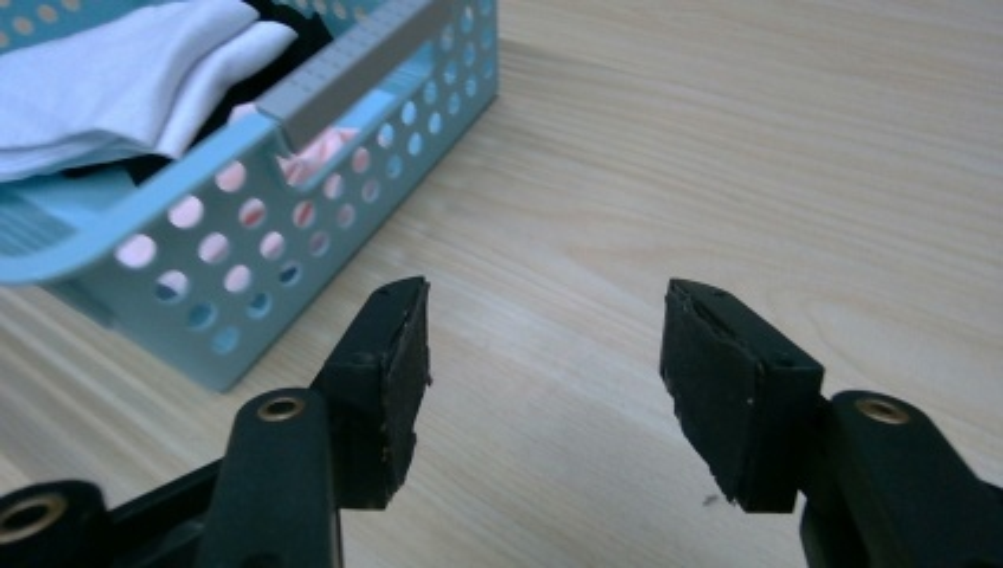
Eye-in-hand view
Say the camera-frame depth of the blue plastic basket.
14.2 centimetres

